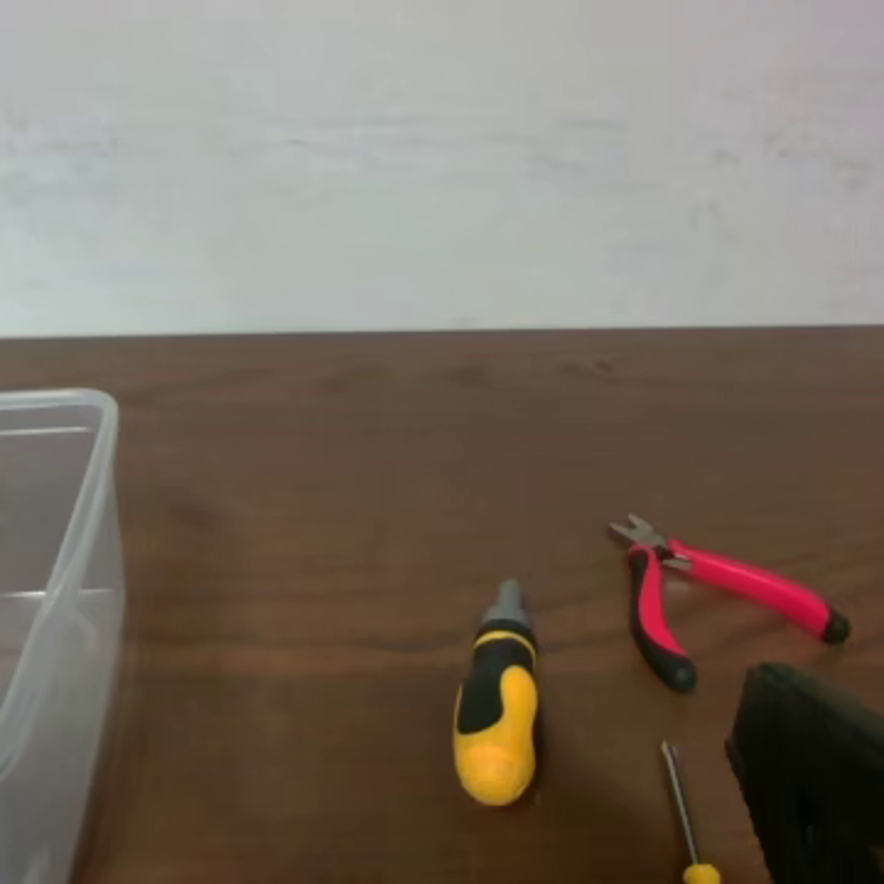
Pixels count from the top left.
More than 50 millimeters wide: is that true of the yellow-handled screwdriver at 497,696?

No.

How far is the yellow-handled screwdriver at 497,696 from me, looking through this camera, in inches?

Somewhere near 10.8 inches.

